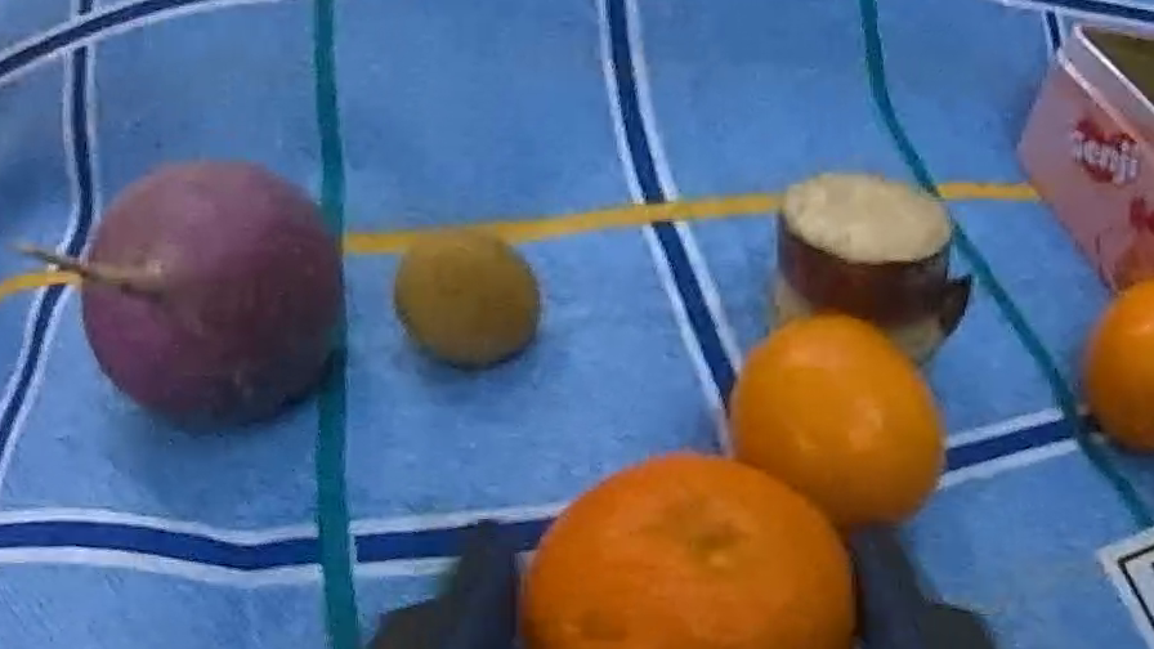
Q: Answer with the object that is smaller in real life, the orange seen at (689, 616) or the small brown fruit seen at (464, 300).
A: The small brown fruit.
Q: To reach the orange seen at (689, 616), which is stationary, would the small brown fruit seen at (464, 300) move closer to the camera or farther from the camera?
A: Closer.
Q: To reach the orange seen at (689, 616), which way would the small brown fruit seen at (464, 300) need to slide across the image, right or left?
A: Right.
Q: So if the orange seen at (689, 616) were to go to where the purple radish seen at (217, 294) is, what's that move in the camera's left/right, up/down and forward/back? (in centimetres)
A: 7.6 centimetres left, 4.1 centimetres up and 2.0 centimetres forward.
Q: To bring the orange seen at (689, 616) over to the small brown fruit seen at (464, 300), does the robot need to move it down or up in the image?
A: Up.
